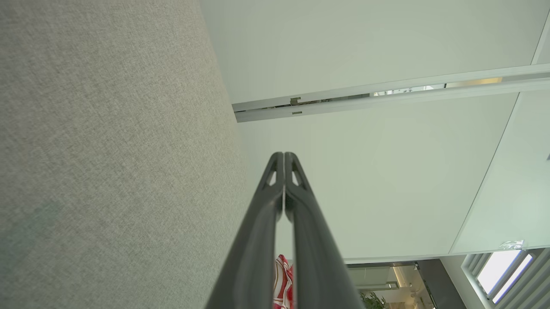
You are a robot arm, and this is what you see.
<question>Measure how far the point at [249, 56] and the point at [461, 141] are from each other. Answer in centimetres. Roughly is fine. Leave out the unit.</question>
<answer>83</answer>
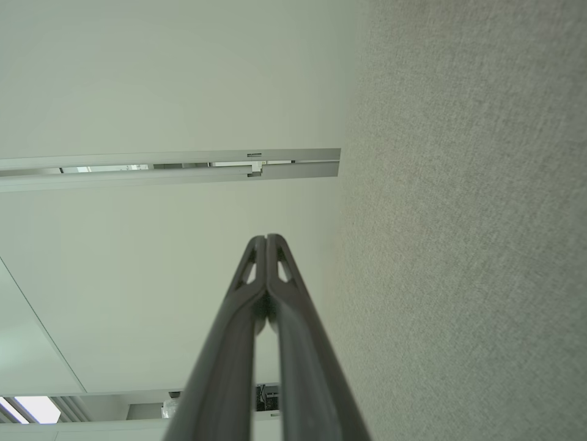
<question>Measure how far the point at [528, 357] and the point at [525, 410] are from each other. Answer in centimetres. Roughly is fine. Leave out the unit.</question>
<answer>3</answer>
